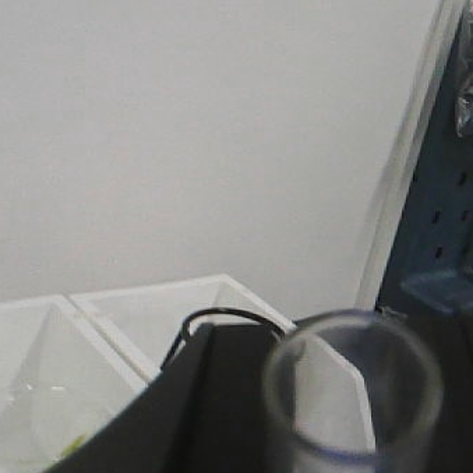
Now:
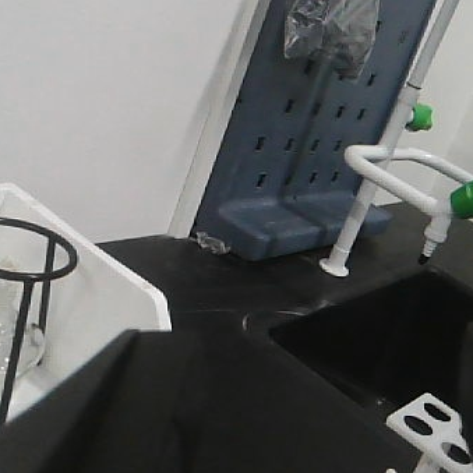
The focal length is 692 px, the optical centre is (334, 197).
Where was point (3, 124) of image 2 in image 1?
[216, 221]
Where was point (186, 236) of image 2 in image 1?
[371, 310]
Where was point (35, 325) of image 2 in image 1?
hidden
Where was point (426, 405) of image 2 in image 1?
out of view
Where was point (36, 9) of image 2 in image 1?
[240, 119]
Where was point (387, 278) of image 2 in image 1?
out of view
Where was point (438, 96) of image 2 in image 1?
out of view
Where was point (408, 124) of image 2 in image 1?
out of view
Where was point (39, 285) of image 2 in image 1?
hidden
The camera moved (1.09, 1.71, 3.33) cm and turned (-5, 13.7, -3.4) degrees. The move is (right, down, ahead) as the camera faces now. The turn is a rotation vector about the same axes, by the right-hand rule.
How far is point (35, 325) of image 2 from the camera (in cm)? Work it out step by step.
Same point in image 1: hidden, so can't triangulate
Depth ≈ 52.8 cm
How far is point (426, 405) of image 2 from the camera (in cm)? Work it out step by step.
Same point in image 1: out of view, so can't triangulate
Depth ≈ 53.6 cm
